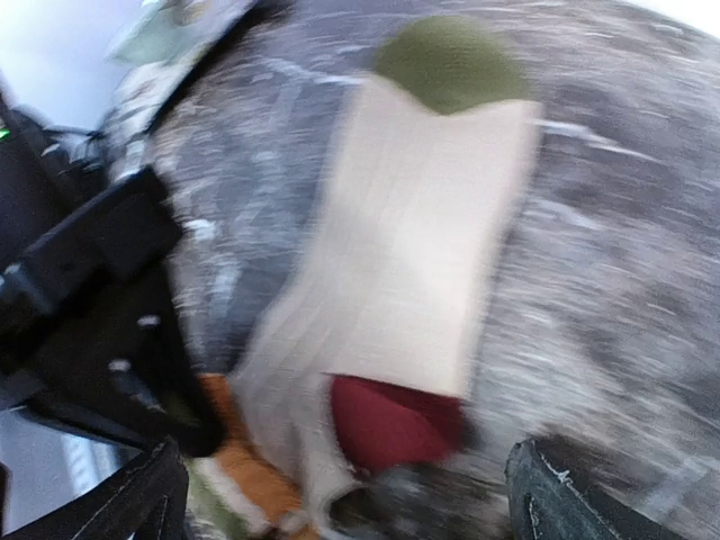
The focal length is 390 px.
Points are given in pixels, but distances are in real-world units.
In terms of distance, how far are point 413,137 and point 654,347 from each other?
0.398 feet

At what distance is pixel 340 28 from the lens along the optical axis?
0.714ft

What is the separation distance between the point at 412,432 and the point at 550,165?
0.101m

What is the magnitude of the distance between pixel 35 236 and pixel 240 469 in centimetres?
10.9

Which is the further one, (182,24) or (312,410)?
(182,24)

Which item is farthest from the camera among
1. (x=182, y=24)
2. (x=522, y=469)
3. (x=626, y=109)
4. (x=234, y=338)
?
(x=182, y=24)

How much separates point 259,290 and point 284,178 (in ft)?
0.194

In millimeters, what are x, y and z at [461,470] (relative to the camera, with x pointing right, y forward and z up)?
(34, 103, -61)

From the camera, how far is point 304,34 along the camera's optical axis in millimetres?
238

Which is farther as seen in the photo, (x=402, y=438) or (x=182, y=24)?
(x=182, y=24)

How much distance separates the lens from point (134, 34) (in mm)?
288

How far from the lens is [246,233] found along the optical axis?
0.189 metres

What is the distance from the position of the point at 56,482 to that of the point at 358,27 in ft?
1.341

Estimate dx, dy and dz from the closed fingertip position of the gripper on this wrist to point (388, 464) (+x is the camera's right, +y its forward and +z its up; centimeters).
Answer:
(1.2, 1.3, -0.7)

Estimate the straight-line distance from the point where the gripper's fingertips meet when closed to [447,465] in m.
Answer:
0.033

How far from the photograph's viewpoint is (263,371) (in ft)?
0.505

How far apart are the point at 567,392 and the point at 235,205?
17.9 centimetres

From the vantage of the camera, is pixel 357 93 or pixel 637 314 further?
pixel 357 93

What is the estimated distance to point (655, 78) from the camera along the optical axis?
0.106 metres

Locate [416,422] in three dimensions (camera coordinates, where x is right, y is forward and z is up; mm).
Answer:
(20, 106, -44)

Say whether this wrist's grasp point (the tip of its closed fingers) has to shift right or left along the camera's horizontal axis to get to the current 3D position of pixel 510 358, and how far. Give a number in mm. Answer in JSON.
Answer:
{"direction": "right", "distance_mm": 48}

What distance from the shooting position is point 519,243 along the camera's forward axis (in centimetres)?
11.8

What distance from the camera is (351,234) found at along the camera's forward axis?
155 mm

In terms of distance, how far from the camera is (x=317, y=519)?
118 mm

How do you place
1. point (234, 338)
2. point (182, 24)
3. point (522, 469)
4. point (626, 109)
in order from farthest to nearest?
1. point (182, 24)
2. point (234, 338)
3. point (626, 109)
4. point (522, 469)

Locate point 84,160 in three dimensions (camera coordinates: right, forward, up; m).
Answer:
(-0.295, 0.348, 0.123)

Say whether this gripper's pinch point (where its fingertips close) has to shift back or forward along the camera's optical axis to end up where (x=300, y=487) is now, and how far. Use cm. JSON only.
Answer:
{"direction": "forward", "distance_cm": 3.1}
